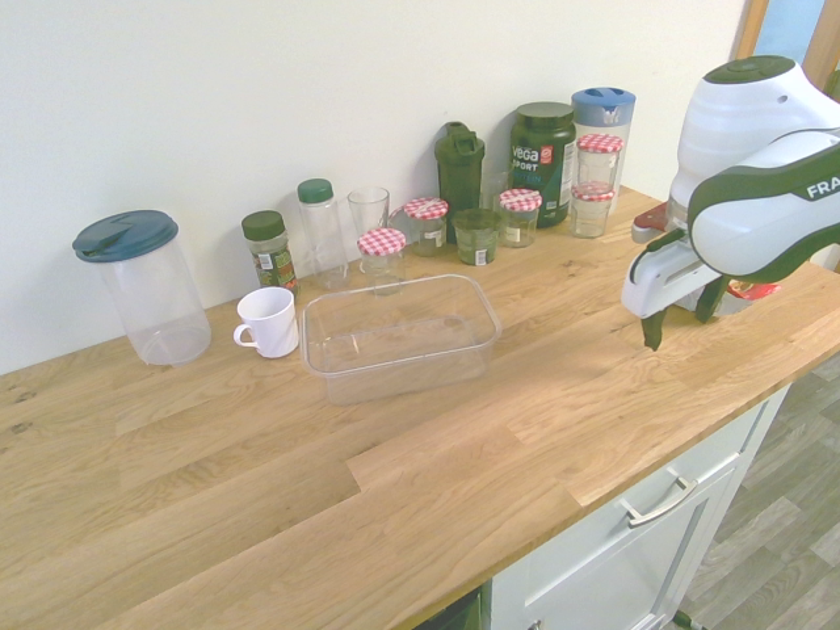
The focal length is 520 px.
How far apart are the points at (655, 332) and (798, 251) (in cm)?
26.7
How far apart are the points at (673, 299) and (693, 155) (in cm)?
16.9
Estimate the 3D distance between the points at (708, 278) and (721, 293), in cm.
6.7
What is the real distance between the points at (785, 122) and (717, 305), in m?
0.28
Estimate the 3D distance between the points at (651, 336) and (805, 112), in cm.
29.5
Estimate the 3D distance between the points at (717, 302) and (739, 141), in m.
0.26
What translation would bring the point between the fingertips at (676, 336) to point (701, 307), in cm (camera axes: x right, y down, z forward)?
3.0, -3.8, -0.6
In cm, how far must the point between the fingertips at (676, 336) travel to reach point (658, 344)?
5.3
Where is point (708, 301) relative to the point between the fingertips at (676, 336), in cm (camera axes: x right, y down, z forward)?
3.0, -4.6, -2.1
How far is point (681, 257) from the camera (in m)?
0.54
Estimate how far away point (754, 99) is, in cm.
42.7
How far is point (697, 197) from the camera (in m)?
0.42
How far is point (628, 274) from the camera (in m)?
0.55
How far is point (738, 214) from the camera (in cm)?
38.2
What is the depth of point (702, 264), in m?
0.57
